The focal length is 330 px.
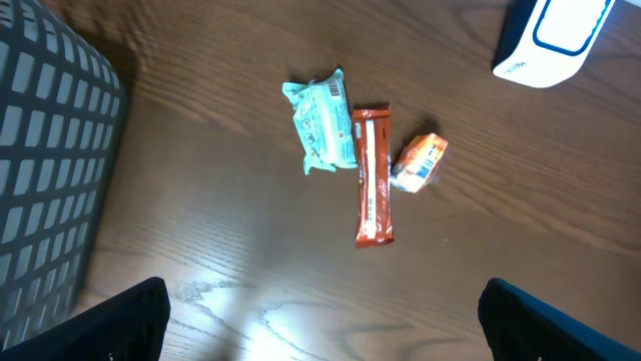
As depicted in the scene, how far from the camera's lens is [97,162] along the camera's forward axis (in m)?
0.349

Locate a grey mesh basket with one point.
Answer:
(45, 171)

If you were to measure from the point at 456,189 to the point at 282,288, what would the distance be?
272 mm

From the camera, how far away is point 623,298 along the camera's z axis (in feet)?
1.595

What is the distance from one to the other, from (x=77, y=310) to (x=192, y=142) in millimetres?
256

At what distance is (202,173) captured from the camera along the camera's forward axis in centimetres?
41.3

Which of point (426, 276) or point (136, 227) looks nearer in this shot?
point (136, 227)

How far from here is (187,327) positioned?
1.382ft

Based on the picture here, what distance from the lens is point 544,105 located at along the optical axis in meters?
0.458

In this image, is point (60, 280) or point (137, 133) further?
point (137, 133)

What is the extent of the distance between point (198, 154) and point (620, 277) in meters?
0.634

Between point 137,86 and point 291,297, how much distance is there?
0.332 m

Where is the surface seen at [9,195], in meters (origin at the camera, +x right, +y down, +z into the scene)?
(-0.218, 0.010, 0.224)

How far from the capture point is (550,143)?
0.462m

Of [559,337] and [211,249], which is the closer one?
[559,337]

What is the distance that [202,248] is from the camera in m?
0.418

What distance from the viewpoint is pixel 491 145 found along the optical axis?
1.486ft

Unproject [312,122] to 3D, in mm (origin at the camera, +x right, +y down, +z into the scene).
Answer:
(-11, -69, 389)
